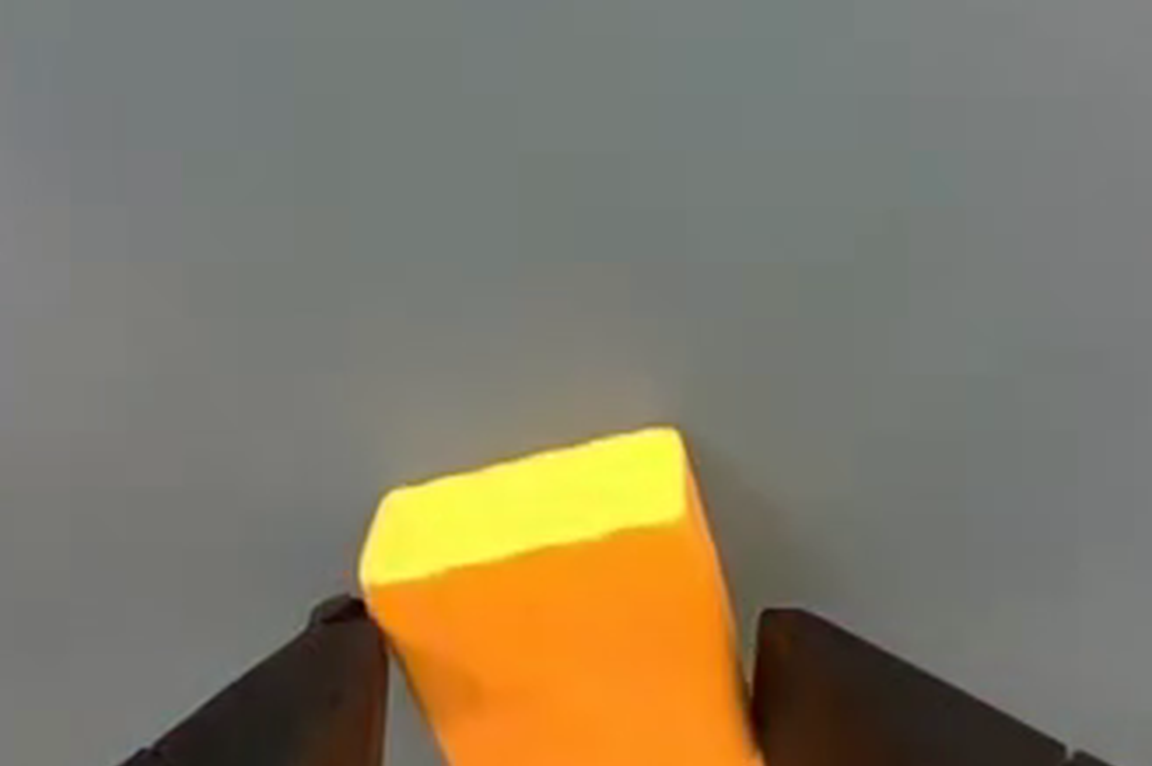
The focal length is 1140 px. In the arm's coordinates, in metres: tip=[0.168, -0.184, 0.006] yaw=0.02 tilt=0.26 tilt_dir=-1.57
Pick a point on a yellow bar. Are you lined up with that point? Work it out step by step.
Yellow bar: pixel (544, 585)
Where the gripper would land: (577, 652)
Offset right in the image ~ -0.004 m
Offset up in the image ~ 0.014 m
Image right, in the arm's axes = (cos(yaw), sin(yaw)) = (cos(0.02), sin(0.02)) = (1.000, 0.020)
Image up, in the arm's axes = (-sin(yaw), cos(yaw)) = (-0.020, 1.000)
Move = offset right * image right + offset up * image up = -0.004 * (1.000, 0.020) + 0.014 * (-0.020, 1.000) = (-0.004, 0.014) m
Goal = tip + move = (0.168, -0.184) + (-0.004, 0.014) = (0.164, -0.170) m
Distance to move = sqrt((-0.004)**2 + 0.014**2) = 0.015 m
Lined up (within 0.02 m)? 0.015 < 0.02, so yes
